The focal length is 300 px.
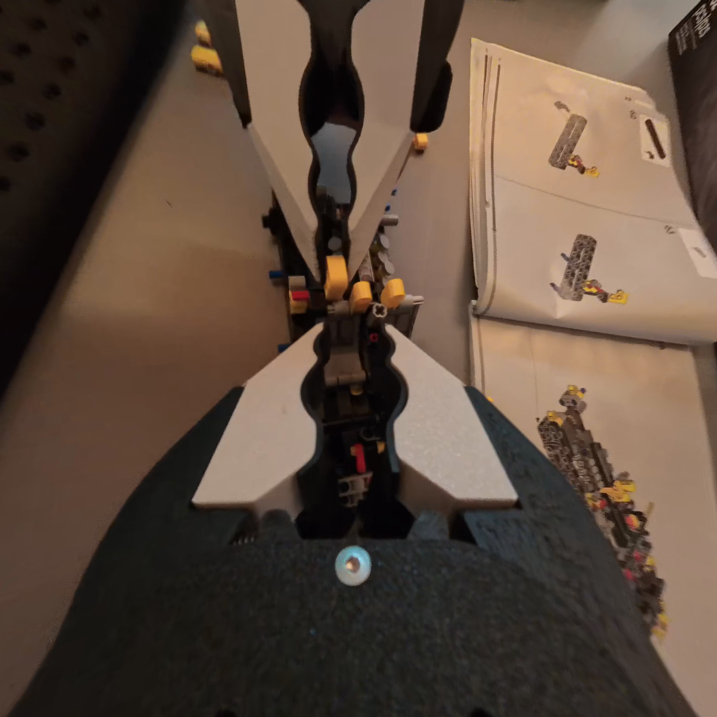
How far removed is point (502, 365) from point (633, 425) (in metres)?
0.110

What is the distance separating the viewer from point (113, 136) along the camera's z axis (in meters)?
0.188

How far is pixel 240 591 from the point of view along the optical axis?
0.047m

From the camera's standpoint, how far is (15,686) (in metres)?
0.134

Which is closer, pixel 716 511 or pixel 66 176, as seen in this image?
pixel 66 176

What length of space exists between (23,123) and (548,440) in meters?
0.366

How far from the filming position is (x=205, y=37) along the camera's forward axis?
214mm

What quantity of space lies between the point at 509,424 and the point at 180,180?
0.777ft

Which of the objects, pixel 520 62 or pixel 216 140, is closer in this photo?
pixel 216 140

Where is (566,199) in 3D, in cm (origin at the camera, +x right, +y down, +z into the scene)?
(17.0, -13.0, 24.6)

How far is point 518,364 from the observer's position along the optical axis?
21.1 centimetres

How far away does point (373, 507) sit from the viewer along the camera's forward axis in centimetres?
14.7

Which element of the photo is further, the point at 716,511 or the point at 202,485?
the point at 716,511

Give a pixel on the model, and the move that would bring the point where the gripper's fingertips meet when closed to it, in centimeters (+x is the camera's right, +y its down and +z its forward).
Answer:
(360, 295), offset (0.2, -1.3, -1.7)

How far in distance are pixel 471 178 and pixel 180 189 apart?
0.701 feet

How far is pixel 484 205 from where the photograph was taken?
8.91 inches

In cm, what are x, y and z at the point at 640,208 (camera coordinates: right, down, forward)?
(24.1, -12.8, 25.7)

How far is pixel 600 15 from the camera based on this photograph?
313mm
